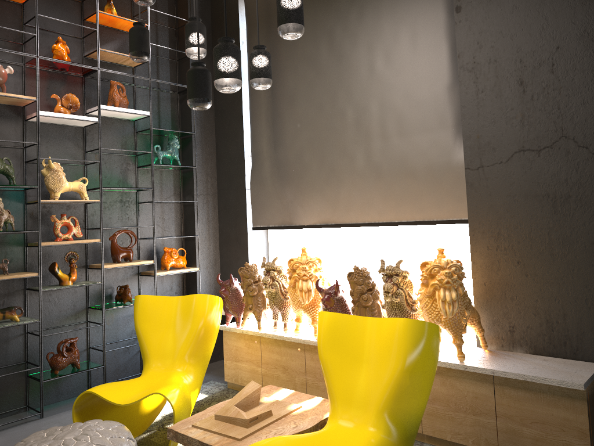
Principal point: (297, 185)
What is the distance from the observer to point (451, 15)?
3.68 metres

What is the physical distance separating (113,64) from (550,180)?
3.81 meters

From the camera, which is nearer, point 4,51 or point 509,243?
point 509,243

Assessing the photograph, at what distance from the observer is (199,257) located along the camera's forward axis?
16.4 ft

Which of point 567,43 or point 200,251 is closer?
point 567,43

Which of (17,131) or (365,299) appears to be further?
(17,131)

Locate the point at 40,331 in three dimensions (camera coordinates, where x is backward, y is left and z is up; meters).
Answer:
(-3.85, 1.92, -1.09)

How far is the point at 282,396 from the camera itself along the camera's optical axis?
10.3ft

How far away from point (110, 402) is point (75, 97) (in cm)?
253

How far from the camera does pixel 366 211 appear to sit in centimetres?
410

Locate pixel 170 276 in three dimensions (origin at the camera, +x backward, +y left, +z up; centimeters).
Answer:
(-505, 124, -89)

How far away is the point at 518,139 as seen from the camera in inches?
123

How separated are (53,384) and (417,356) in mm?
3188

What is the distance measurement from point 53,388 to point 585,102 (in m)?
4.35

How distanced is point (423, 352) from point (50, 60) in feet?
11.5

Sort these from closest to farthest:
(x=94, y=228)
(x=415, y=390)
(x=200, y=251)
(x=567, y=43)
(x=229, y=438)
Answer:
(x=415, y=390) → (x=229, y=438) → (x=567, y=43) → (x=94, y=228) → (x=200, y=251)

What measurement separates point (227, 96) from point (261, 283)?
211 cm

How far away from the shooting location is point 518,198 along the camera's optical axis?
3109 millimetres

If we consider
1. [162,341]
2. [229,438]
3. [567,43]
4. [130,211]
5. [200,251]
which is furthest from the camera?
[200,251]

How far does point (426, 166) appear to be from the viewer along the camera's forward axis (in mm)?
3752

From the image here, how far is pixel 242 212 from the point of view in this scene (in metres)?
5.07

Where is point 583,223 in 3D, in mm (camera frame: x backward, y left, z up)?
(-2873, -1603, -213)

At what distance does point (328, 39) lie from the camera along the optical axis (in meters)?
4.40
